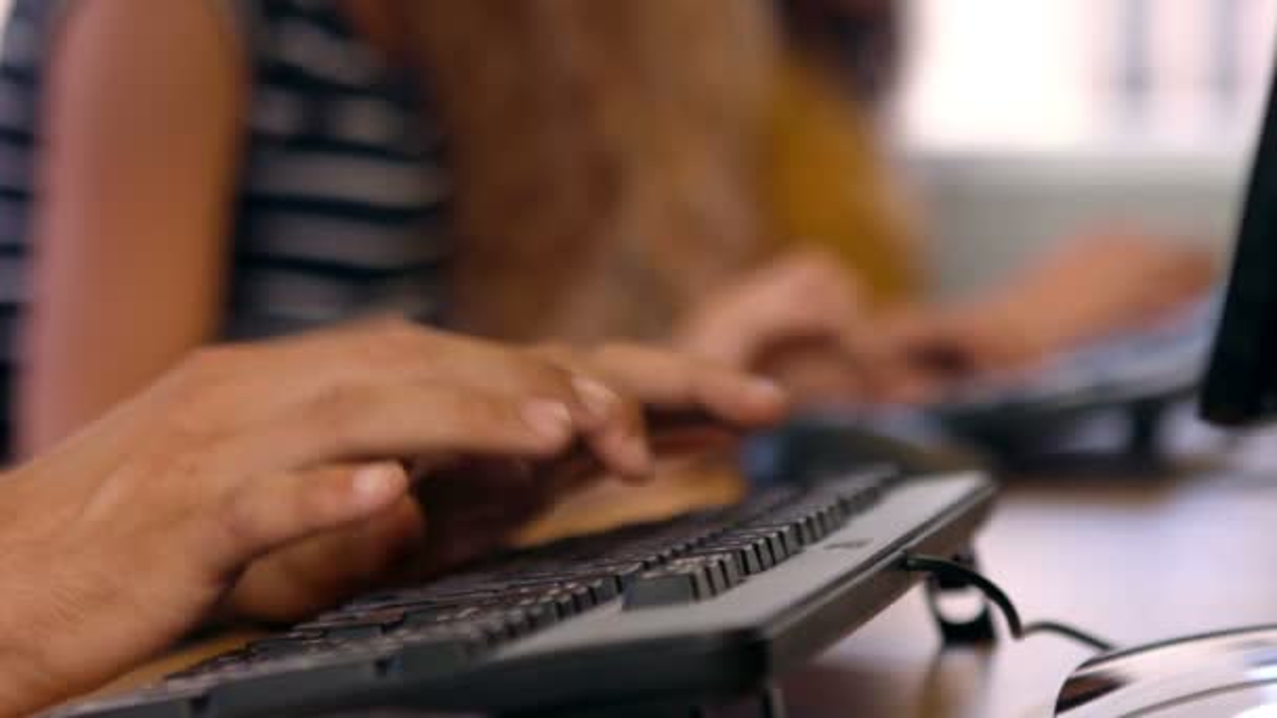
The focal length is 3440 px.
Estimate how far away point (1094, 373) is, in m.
1.492
